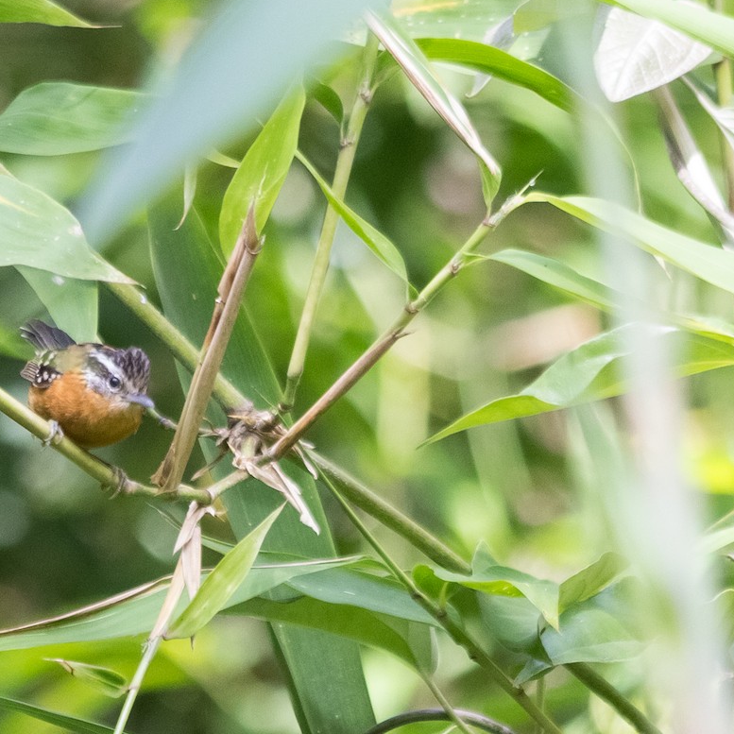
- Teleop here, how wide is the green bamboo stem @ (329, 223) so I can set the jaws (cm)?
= 0.7
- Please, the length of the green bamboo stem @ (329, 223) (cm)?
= 18.0
